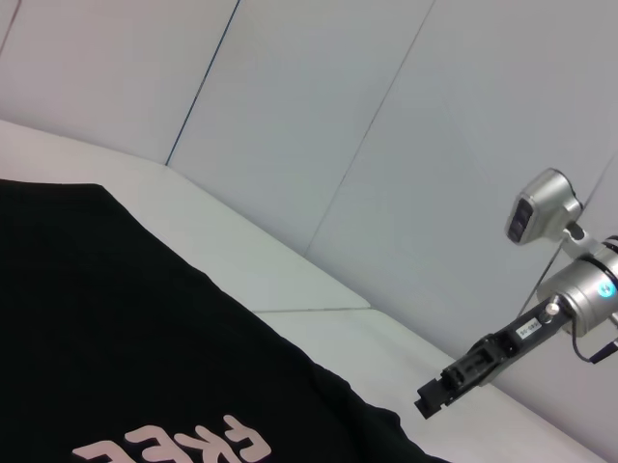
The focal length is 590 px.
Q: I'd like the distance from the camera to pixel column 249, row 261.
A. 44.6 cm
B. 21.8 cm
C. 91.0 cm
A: C. 91.0 cm
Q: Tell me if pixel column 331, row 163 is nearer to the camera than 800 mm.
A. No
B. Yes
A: A. No
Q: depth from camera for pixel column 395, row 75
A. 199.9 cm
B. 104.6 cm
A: B. 104.6 cm
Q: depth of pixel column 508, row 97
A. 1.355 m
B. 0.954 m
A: B. 0.954 m
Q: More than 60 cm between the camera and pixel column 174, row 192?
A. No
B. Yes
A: B. Yes
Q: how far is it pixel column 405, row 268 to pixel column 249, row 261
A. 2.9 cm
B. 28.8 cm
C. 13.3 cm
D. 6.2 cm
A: B. 28.8 cm
